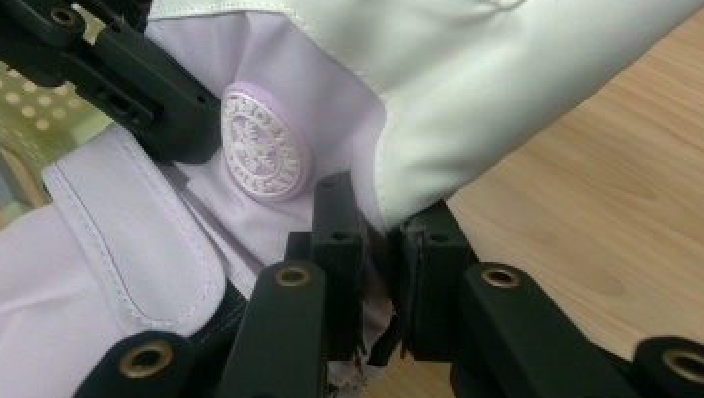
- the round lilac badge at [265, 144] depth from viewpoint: 0.087 m.
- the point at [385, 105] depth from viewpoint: 0.080 m.
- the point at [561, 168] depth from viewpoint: 0.281 m.
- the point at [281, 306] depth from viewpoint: 0.060 m.
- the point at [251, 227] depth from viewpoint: 0.092 m.
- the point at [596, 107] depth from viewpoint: 0.301 m.
